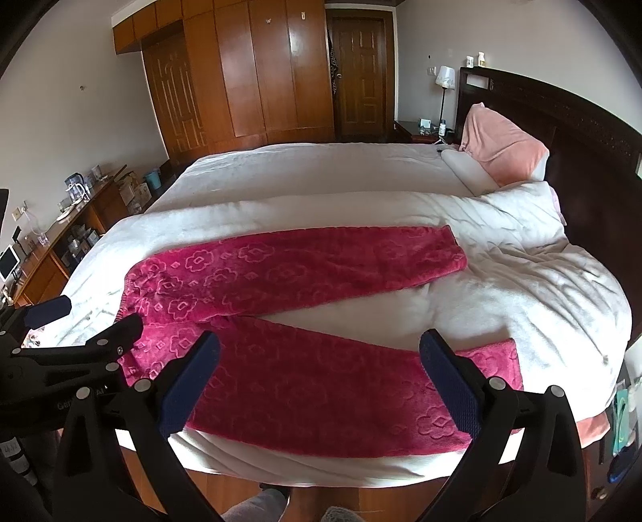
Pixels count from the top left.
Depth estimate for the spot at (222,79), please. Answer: Looks like 191 centimetres.
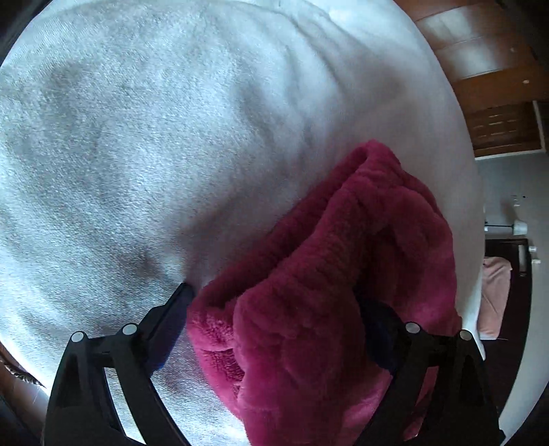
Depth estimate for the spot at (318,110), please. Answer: Looks like 13 centimetres.
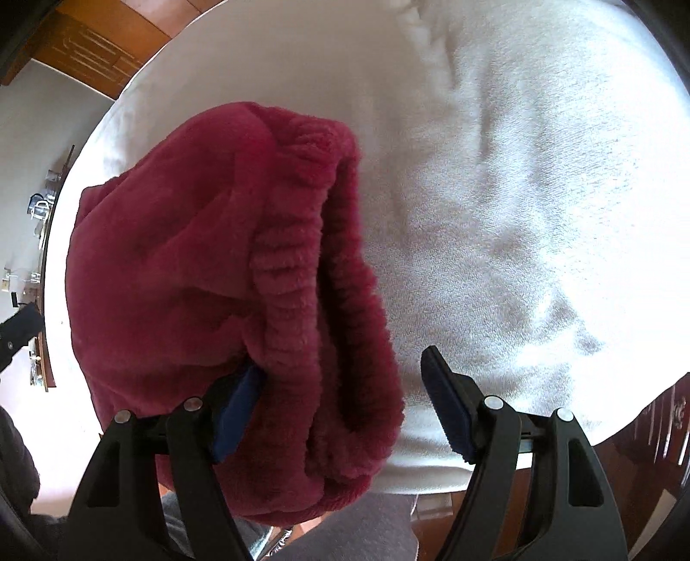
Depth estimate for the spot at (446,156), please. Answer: Looks like 14 centimetres.
